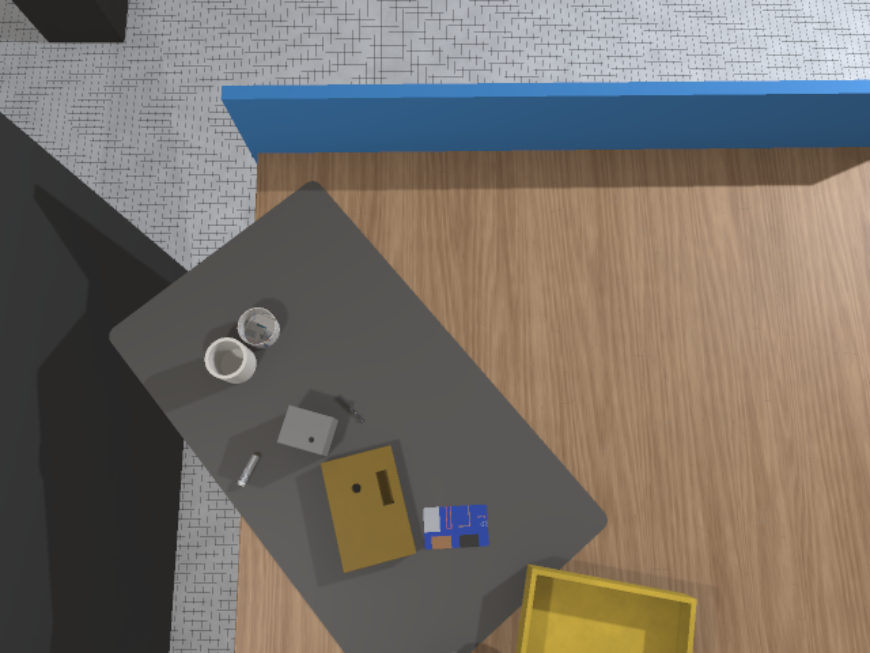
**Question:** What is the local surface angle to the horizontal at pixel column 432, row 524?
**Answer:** Approx. 0°.

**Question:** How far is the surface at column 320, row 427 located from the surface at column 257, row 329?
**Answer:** Approx. 0.181 m.

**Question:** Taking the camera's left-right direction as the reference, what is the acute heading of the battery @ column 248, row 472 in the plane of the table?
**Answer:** Approx. 64°.

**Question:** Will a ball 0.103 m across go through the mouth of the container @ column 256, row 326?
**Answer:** No.

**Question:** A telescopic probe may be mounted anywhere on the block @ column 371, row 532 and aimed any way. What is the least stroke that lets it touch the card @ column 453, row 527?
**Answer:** Approx. 0.013 m.

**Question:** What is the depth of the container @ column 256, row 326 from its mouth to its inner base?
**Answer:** Approx. 0.027 m.

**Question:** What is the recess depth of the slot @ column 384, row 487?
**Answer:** Approx. 0.020 m.

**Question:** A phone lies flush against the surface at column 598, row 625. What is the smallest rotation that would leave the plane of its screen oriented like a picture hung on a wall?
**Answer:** Approx. 90°.

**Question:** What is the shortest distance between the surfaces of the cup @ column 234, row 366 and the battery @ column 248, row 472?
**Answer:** Approx. 0.101 m.

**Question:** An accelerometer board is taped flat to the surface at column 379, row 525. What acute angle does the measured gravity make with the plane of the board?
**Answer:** Approx. 90°.

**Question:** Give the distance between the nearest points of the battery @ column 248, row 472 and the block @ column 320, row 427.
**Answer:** Approx. 0.037 m.

